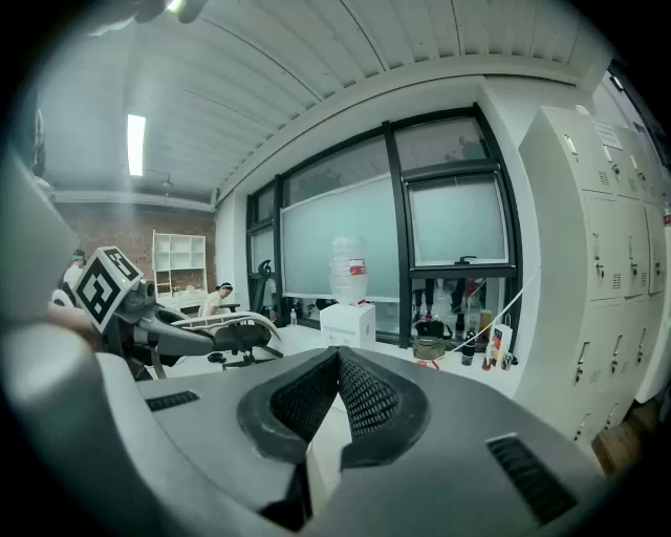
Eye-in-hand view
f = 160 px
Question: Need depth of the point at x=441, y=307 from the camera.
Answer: 1.29 metres

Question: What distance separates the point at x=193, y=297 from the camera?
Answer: 2.47 metres

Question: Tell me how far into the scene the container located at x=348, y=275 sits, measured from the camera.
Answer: 0.98 metres

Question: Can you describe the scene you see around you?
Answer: I see an indoor room with a pale ceiling, large dark-framed windows along one side and a bank of light-coloured lockers on the right. A water bottle sits upside down on a white dispenser near the windows, and there are desk chairs and people on the left. My gripper fills the foreground, holding something white between its dark, textured fingers.

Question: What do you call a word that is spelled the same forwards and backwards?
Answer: A word that reads the same in both directions is called a palindrome.

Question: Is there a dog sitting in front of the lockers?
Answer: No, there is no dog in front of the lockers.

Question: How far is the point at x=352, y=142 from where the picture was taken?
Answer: 1.53 metres

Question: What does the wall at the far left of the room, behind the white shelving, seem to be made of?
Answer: Brick

